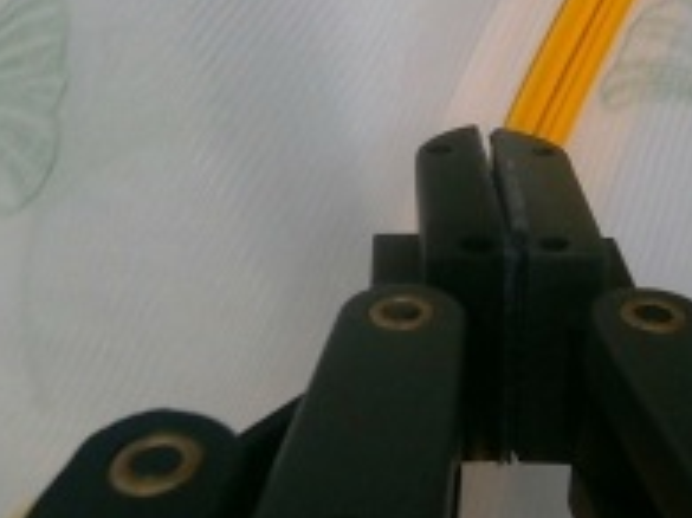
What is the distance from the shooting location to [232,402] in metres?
0.11

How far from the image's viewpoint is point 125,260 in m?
0.12

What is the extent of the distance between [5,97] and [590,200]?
0.297 feet

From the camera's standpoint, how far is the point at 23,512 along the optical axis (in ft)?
0.35

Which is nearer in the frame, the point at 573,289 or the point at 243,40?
the point at 573,289

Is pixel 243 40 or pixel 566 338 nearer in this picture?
pixel 566 338

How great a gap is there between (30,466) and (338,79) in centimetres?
7.0

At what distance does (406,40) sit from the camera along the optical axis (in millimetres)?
121

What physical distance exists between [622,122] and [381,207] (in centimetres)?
4.0

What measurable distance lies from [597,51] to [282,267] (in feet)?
0.20

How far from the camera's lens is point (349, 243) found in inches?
4.47

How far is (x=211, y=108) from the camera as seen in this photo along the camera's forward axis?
0.395 feet

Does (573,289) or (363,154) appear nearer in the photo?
(573,289)

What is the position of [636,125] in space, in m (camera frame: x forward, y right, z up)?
(0.115, 0.045, 0.021)

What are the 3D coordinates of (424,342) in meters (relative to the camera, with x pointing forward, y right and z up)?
(0.064, 0.007, -0.007)

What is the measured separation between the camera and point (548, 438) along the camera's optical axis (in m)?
0.08

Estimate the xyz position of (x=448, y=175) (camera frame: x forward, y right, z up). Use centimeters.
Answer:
(8.8, 1.2, 1.0)

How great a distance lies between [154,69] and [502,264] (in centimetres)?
7.3

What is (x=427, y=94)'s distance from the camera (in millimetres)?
119

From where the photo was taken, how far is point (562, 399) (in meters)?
0.07

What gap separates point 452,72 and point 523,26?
0.01 meters
